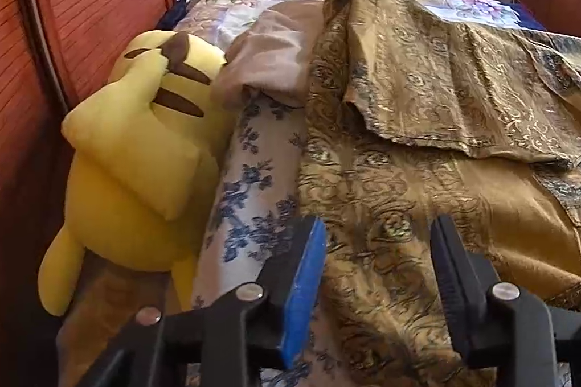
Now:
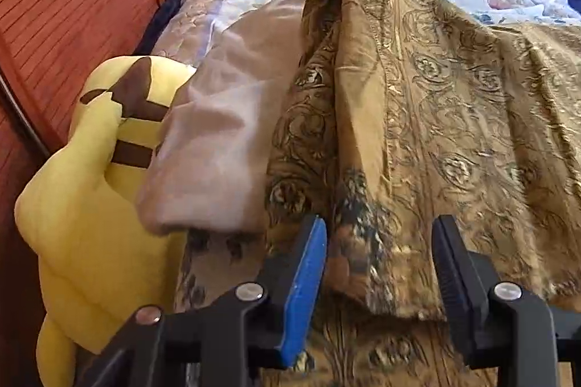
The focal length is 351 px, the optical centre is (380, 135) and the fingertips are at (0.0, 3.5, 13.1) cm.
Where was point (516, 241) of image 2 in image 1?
[451, 116]
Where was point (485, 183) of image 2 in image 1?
[433, 90]
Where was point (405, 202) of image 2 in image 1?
[385, 86]
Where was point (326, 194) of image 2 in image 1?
[342, 78]
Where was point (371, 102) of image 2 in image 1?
[369, 38]
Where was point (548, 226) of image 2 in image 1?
[472, 115]
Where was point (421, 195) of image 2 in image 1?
[395, 86]
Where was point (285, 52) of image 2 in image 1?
[313, 20]
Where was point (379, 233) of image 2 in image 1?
[372, 94]
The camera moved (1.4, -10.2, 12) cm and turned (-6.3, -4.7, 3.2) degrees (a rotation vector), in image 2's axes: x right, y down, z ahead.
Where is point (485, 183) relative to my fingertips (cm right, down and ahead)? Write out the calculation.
Same point in image 1: (433, 90)
Lens distortion: small
Corrected for the turn = (433, 90) rotated by (6.3, 4.7, -3.2) degrees = (461, 45)
Shift in y = 45 - 183 = -138 px
Pixels from centre = 45 - 135 = -90 px
Depth = (focal length · move down - pixels from centre · move ahead) / shift = (351 · (-10.2) - (-90) · 12) / (-138) = (-3580.2 - (-1080)) / (-138) = -2500.2 / (-138) = 18.1 cm
Right of the camera ≈ 5.7 cm
Down from the camera ≈ 2.6 cm
From the fingertips = (right, down, depth) - fingertips = (5.7, 2.6, 18.1) - (0.0, 3.5, 13.1) = (5.7, -0.9, 5.0) cm
If I closed now, would that point be between the fingertips? no
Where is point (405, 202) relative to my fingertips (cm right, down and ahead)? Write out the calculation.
Same point in image 1: (385, 86)
Lens distortion: small
Corrected for the turn = (385, 86) rotated by (6.3, 4.7, -3.2) degrees = (410, 45)
Shift in y = 45 - 202 = -157 px
Pixels from centre = 45 - 135 = -90 px
Depth = (focal length · move down - pixels from centre · move ahead) / shift = (351 · (-10.2) - (-90) · 12) / (-157) = (-3580.2 - (-1080)) / (-157) = -2500.2 / (-157) = 15.9 cm
Right of the camera = (x - centre x) · depth / focal length = (405 - 380) · 15.9 / 351 = 1.1 cm
Down from the camera = (y - centre y) · depth / focal length = (202 - 135) · 15.9 / 351 = 3.0 cm
From the fingertips = (right, down, depth) - fingertips = (1.1, 3.0, 15.9) - (0.0, 3.5, 13.1) = (1.1, -0.5, 2.8) cm
If I closed now, would that point be between the fingertips? no
